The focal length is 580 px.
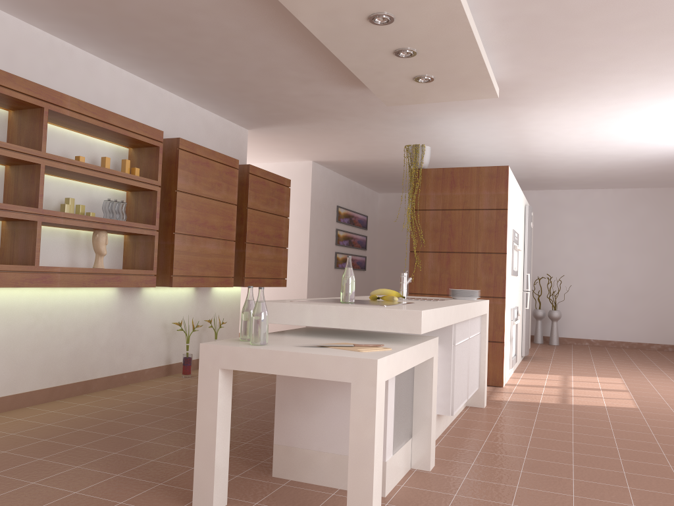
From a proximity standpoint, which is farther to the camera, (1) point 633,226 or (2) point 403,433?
(1) point 633,226

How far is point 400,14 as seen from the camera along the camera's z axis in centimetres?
316

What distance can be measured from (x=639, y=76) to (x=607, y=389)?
2.75m

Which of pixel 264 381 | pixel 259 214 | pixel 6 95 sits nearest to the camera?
pixel 6 95

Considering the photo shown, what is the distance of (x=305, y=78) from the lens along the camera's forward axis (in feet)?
15.2

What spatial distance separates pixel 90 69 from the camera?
14.1 feet

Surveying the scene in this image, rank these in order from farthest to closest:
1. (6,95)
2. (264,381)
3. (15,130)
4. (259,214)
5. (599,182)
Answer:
(599,182) > (259,214) > (264,381) > (15,130) > (6,95)

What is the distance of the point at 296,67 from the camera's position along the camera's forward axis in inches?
174

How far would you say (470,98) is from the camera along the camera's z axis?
455 centimetres

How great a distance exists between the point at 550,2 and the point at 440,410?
239cm

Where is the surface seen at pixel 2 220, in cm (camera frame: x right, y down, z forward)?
(-200, -20, 350)

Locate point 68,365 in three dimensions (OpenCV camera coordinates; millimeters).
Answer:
(-1909, 799, 4154)

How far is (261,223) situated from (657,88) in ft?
12.1

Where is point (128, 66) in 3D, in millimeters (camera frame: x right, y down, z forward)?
(-1623, -1444, 4533)

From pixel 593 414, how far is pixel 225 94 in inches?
155

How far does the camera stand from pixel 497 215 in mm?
5314

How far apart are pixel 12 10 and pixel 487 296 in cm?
423

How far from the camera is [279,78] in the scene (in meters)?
4.66

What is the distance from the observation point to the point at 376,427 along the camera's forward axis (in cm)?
203

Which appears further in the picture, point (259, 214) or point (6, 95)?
point (259, 214)

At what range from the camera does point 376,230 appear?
10616mm

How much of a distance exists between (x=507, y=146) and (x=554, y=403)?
3.20m

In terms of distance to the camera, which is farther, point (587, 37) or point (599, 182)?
point (599, 182)
